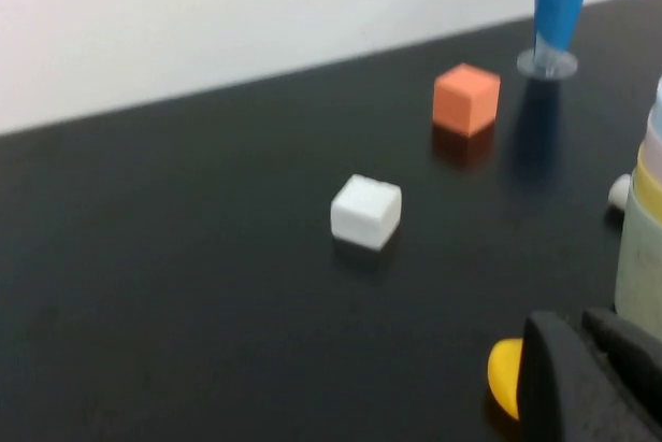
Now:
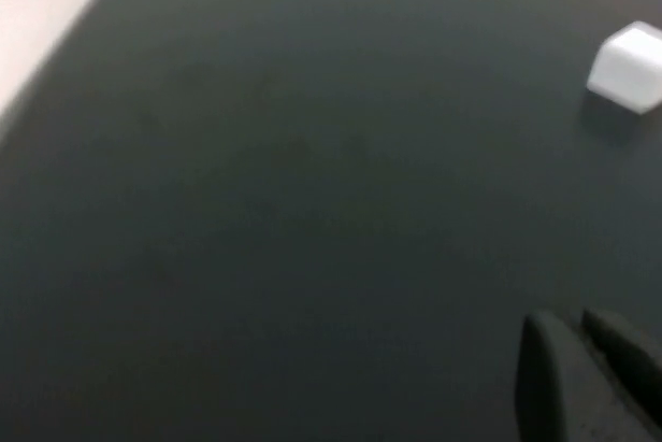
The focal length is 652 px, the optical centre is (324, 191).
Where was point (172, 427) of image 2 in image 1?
out of view
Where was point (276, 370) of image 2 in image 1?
out of view
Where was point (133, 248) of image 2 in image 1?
out of view
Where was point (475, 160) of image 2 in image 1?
[252, 351]
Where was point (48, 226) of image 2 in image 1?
out of view
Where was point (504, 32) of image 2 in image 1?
[257, 194]
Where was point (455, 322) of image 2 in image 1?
out of view
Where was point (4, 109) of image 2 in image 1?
out of view
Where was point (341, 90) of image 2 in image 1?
[120, 310]
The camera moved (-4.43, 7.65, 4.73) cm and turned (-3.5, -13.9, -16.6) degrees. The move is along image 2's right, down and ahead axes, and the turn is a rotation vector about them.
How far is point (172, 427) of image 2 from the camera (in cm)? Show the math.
Match in image 1: out of view, so can't triangulate
Depth ≈ 19.8 cm
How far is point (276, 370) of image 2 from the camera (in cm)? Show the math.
Match in image 1: out of view, so can't triangulate
Depth ≈ 21.5 cm
